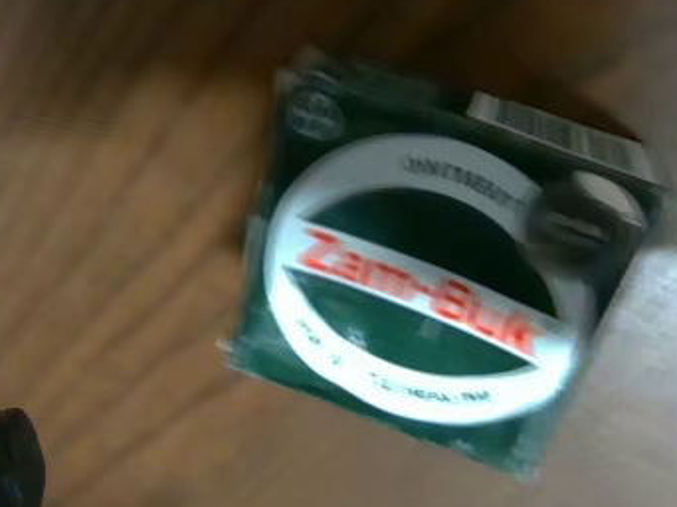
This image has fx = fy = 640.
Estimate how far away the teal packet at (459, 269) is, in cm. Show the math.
True span ≈ 6.1 cm
Edge pixels: (257, 202), (599, 316)
Span in the image = √((599 - 257)² + (316 - 202)²) = 360 px
Distance = focal length · true span / span in the image = 640 · 6.1 / 360 = 10.8 cm
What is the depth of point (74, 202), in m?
0.160
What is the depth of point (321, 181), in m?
0.108
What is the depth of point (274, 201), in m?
0.114
